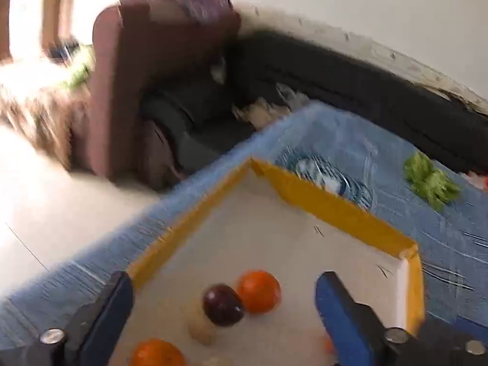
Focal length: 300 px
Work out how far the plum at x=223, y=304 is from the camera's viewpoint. 0.17 metres
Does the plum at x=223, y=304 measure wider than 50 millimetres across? nope
